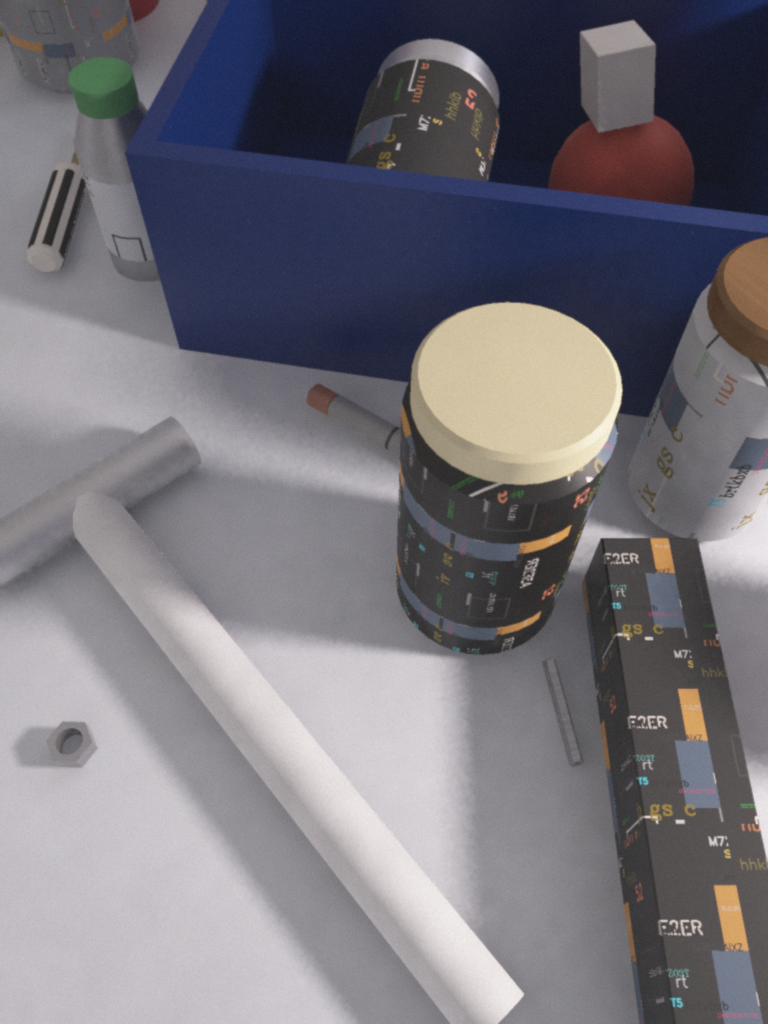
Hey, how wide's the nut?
Maybe 2 cm.
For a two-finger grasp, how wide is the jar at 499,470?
I'd estimate 7 cm.
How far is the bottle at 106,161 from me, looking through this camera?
It's about 44 cm away.
